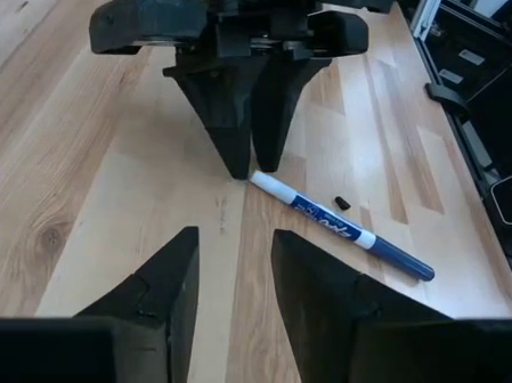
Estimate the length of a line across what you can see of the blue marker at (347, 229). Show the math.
Real span ≈ 13.7 cm
Endpoints: (253, 176), (433, 277)
Span in pixels = sqrt((433 - 253)^2 + (277 - 176)^2) = 206 px
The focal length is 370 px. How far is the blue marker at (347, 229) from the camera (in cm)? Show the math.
Distance from the camera = focal length * real span / span in pixels = 370 * 13.7 / 206 = 24.6 cm
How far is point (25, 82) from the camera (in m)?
0.220
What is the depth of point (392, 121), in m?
0.358
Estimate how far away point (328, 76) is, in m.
0.361
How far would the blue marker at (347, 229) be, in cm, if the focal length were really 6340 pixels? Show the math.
Distance from the camera = focal length * real span / span in pixels = 6340 * 13.7 / 206 = 421.6 cm
